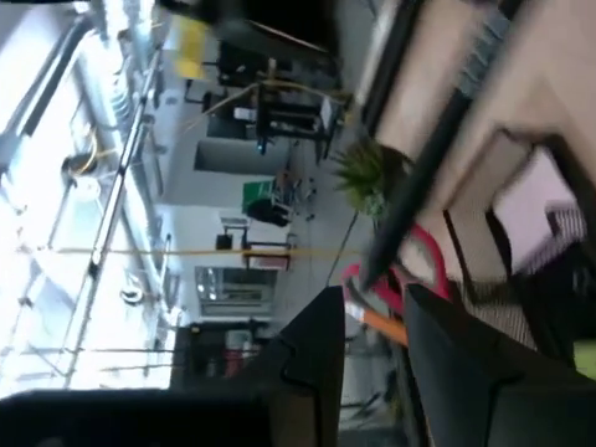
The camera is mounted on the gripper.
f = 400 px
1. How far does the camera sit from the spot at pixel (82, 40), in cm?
~436 cm
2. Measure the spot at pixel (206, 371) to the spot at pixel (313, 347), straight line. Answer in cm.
~296 cm
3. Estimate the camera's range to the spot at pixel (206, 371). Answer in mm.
~2793 mm
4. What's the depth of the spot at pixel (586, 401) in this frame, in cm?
~4 cm
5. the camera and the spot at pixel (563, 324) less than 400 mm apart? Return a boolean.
true
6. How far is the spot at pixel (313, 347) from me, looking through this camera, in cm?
~7 cm
